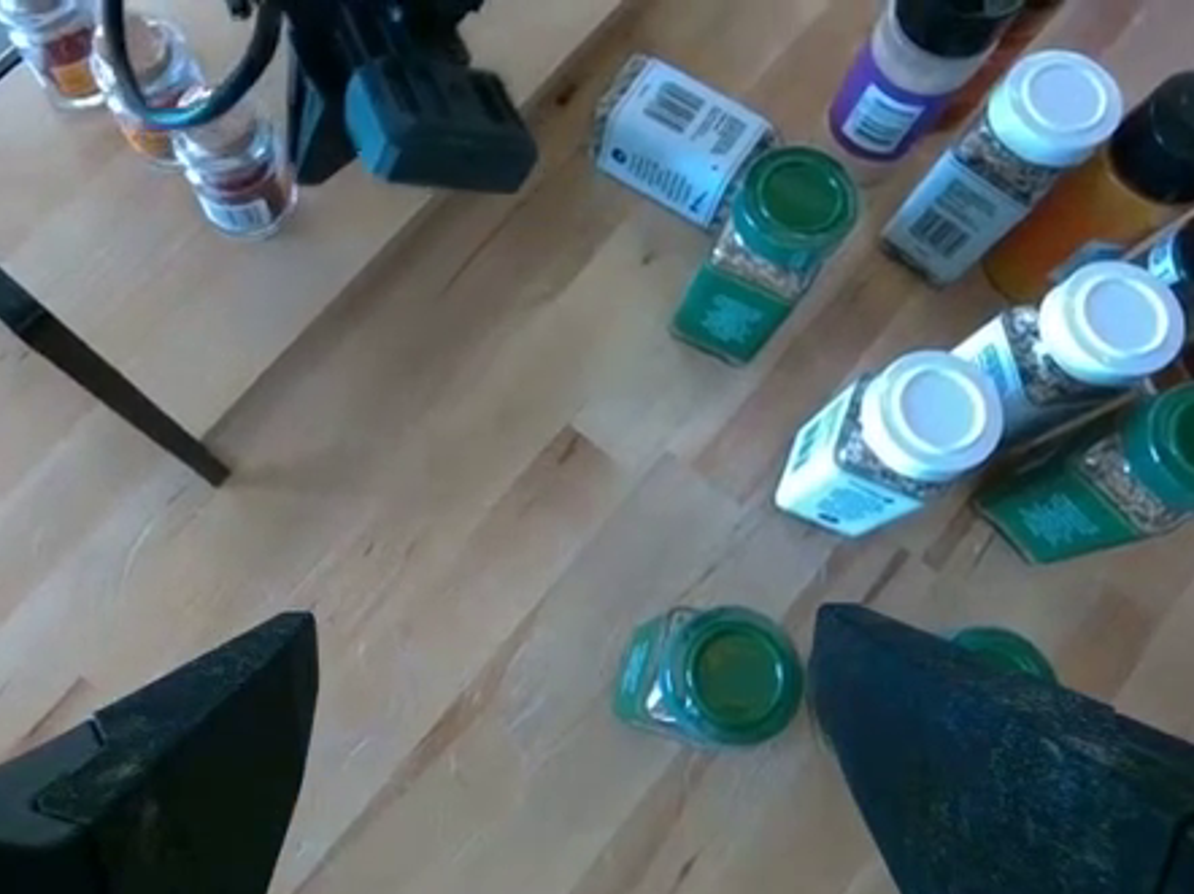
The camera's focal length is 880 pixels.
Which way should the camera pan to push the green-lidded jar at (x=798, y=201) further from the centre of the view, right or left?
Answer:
Left.
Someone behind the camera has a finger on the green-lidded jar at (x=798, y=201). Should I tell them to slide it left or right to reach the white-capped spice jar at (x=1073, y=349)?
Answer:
Right.
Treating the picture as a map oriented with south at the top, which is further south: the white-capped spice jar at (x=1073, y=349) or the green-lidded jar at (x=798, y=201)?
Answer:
The green-lidded jar.
